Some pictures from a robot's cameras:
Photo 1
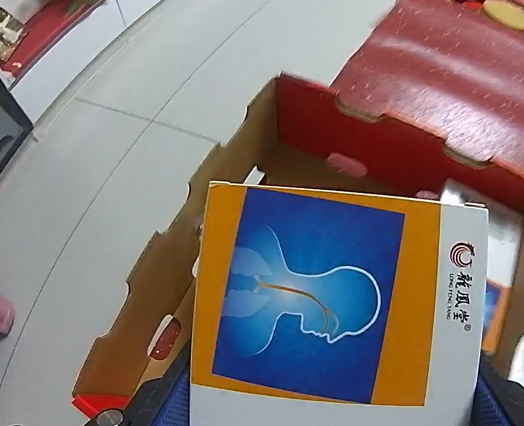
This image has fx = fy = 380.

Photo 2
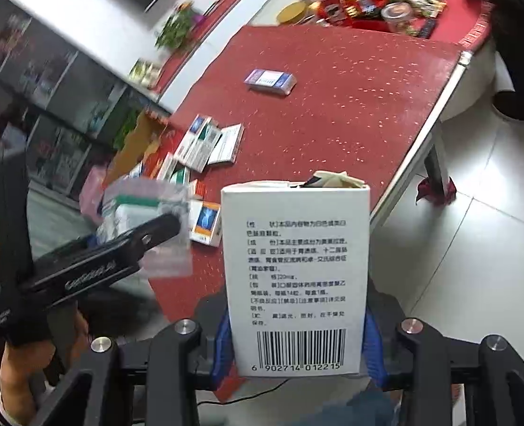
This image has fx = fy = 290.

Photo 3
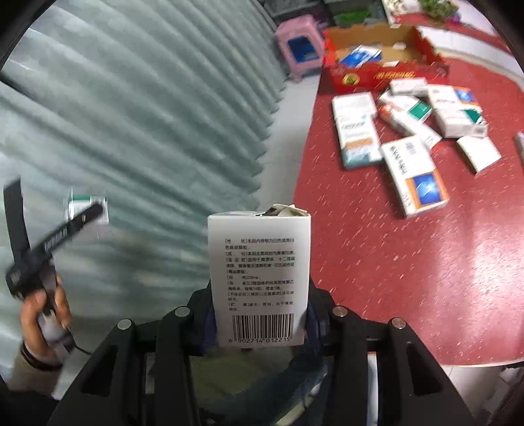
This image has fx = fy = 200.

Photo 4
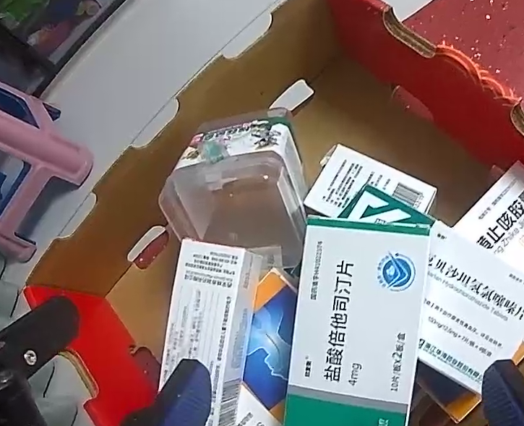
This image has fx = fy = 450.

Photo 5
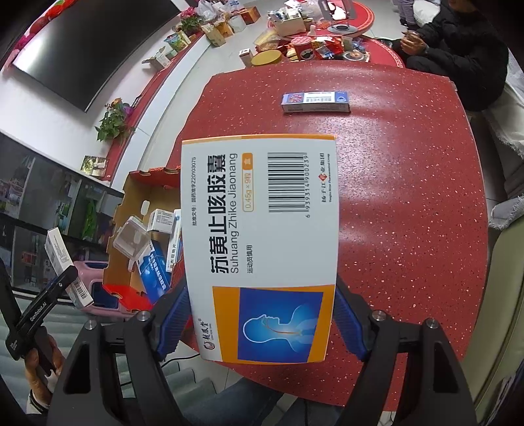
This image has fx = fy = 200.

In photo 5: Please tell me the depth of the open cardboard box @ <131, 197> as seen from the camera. 43.2 centimeters
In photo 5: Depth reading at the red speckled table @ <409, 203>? 26.2 centimeters
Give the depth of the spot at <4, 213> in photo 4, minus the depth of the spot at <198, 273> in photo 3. 22.1 centimeters
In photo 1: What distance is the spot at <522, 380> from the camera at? 22.5 centimeters
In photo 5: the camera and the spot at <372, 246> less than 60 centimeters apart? yes
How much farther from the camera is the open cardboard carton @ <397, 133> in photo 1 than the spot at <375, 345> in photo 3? 21.9 centimeters
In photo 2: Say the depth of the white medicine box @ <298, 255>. 9.0 centimeters
